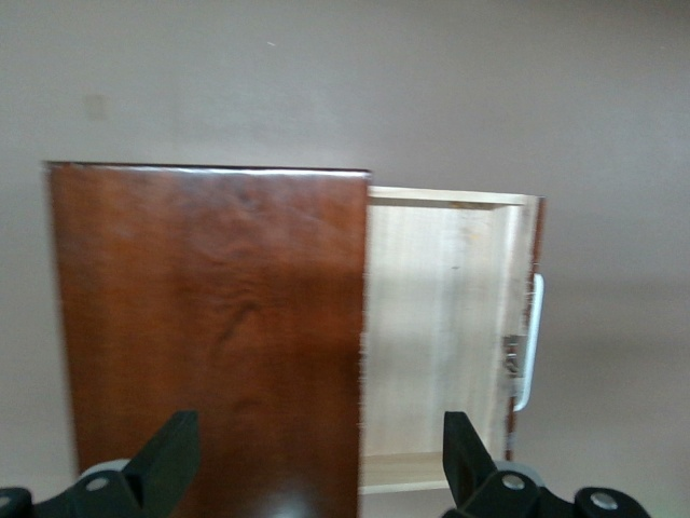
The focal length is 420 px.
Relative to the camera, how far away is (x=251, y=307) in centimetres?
35.9

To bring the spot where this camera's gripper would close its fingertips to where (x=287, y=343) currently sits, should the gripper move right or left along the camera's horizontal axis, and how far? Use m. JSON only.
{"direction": "left", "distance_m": 0.043}

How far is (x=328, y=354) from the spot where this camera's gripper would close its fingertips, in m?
0.21

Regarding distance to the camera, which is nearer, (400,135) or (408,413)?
(408,413)

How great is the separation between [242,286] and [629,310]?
0.57 meters

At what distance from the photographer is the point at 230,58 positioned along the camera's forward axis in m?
0.52

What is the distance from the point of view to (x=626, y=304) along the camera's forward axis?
616 millimetres

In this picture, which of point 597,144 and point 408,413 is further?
point 597,144

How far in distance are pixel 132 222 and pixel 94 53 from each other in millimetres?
306

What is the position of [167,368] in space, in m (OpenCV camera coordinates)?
(-0.158, 0.092, 0.363)

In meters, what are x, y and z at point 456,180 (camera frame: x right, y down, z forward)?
(0.146, -0.112, 0.565)

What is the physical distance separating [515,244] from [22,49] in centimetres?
61.0

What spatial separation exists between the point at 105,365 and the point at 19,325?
0.30 meters

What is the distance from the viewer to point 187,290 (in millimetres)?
353

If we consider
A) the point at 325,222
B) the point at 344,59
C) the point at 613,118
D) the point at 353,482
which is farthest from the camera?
the point at 613,118

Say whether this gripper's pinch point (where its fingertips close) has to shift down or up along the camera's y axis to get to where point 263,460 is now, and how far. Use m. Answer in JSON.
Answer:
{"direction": "down", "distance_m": 0.120}

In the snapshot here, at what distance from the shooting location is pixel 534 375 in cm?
62.5

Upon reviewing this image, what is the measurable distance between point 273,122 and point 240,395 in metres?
0.34

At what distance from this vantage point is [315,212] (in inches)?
13.83

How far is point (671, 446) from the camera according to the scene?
0.67 meters

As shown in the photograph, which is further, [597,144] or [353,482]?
[597,144]

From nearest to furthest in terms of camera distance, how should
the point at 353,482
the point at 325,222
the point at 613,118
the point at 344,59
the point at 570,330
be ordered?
the point at 325,222, the point at 353,482, the point at 344,59, the point at 613,118, the point at 570,330

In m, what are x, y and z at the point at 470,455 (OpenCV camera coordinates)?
(0.034, 0.054, 0.116)

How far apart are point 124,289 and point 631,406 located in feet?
2.38

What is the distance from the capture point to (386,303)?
0.46 meters

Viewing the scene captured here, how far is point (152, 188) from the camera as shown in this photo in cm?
33.7

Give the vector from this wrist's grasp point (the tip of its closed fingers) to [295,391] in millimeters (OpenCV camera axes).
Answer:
(-37, 52, 211)
